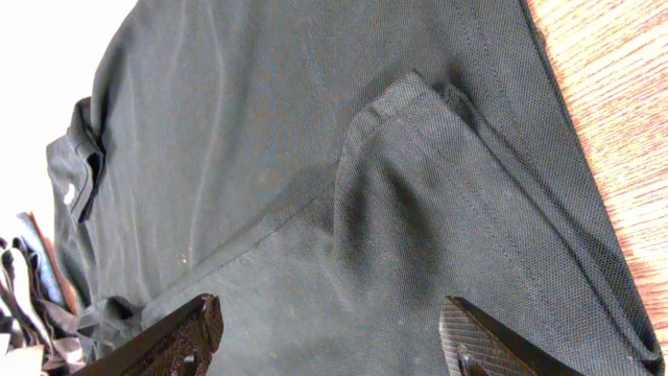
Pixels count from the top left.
How much space is there between your fingertips and the black garment near (311, 210)?
A) 5.9 cm
B) 10.7 cm
C) 3.2 cm
Answer: B) 10.7 cm
